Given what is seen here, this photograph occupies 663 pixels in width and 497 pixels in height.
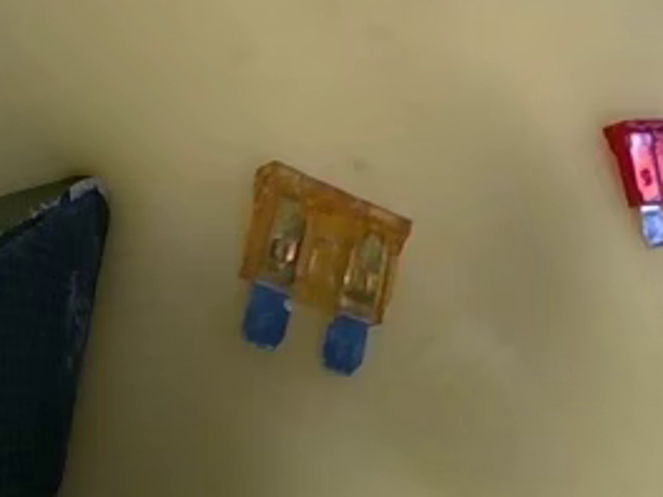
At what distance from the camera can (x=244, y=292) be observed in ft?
0.345

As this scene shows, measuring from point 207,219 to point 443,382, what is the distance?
3.4cm

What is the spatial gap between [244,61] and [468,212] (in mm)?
35

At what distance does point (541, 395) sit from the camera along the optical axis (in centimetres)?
12.4

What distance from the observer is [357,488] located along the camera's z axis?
107 mm

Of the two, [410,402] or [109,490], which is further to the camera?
[410,402]

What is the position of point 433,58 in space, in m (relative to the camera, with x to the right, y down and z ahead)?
(0.013, -0.025, 0.128)

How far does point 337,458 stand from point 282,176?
0.031m

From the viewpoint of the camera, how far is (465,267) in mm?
123

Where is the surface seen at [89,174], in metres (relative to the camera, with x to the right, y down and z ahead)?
(-0.024, -0.007, 0.098)

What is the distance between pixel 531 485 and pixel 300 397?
3.2cm

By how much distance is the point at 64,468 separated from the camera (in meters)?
0.090

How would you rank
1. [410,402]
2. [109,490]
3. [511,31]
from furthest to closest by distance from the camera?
[511,31] > [410,402] > [109,490]

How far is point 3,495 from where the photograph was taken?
75 millimetres

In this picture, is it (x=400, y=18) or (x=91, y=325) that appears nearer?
(x=91, y=325)

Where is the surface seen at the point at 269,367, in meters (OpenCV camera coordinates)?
(-0.006, 0.012, 0.105)

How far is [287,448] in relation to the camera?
104mm

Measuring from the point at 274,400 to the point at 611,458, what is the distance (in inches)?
1.89

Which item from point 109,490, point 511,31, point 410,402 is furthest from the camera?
point 511,31

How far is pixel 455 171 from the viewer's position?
0.412 feet

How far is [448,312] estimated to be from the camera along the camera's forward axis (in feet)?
0.391

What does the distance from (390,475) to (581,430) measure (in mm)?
30

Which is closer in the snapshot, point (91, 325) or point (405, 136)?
point (91, 325)
